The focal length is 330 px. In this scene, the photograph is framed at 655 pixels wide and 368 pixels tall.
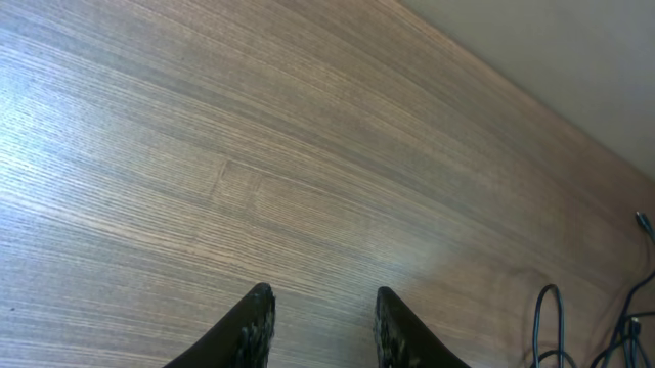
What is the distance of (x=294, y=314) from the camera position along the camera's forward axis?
333 mm

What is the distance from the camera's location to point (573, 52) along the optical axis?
0.433 m

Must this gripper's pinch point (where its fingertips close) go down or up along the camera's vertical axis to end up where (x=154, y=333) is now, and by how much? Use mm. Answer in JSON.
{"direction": "down", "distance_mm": 94}

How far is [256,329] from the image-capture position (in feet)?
0.246

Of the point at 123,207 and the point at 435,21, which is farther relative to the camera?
the point at 435,21

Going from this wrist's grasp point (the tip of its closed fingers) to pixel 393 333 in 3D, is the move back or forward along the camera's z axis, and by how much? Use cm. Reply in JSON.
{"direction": "back", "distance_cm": 2.1}

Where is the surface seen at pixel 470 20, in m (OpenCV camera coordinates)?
(0.187, -0.216, 0.433)

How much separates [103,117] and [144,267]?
13.5 cm

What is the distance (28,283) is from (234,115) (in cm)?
21.5

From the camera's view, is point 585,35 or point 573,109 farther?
point 573,109

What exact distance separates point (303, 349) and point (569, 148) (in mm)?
531

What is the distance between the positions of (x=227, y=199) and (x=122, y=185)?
0.089 metres

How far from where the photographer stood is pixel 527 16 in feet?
1.324

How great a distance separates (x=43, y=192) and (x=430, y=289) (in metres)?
0.399

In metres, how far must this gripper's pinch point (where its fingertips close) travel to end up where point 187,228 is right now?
0.243

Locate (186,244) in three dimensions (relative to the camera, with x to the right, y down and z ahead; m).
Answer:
(-0.128, 0.055, 0.300)

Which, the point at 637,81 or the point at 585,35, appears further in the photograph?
the point at 637,81

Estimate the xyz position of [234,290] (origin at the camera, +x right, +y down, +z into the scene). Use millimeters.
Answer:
(-88, 100, 312)

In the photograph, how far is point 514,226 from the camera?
0.477 meters

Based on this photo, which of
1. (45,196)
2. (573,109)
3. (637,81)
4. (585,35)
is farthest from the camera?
(573,109)

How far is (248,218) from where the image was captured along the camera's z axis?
325 millimetres

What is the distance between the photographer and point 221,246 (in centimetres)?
31.2

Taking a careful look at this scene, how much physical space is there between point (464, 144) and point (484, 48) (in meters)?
0.144

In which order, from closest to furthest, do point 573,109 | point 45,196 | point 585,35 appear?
point 45,196 → point 585,35 → point 573,109

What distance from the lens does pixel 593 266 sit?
544 mm

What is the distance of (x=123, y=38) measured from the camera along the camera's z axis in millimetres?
297

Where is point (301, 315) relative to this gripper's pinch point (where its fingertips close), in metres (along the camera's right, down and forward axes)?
(-0.026, 0.099, 0.241)
